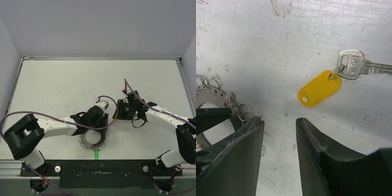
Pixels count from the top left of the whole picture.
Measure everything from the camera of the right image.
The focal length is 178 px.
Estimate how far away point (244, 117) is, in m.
0.235
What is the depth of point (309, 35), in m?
0.162
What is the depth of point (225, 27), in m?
0.203
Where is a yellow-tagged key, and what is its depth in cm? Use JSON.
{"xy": [318, 87], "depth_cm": 17.1}
